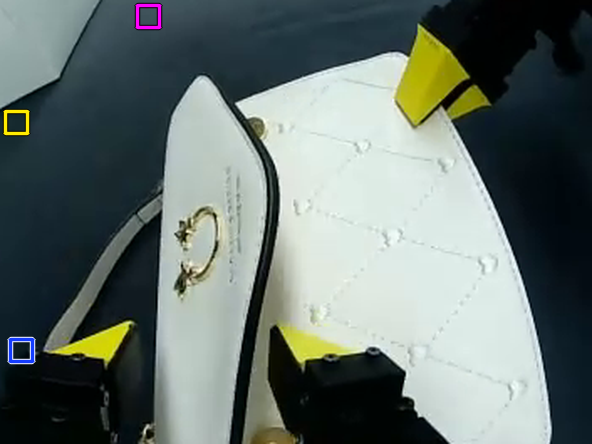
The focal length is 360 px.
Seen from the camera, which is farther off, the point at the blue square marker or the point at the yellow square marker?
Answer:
point at the yellow square marker
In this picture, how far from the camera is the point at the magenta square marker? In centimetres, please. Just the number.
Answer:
38.0
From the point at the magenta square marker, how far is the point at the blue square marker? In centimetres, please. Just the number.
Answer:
42.1
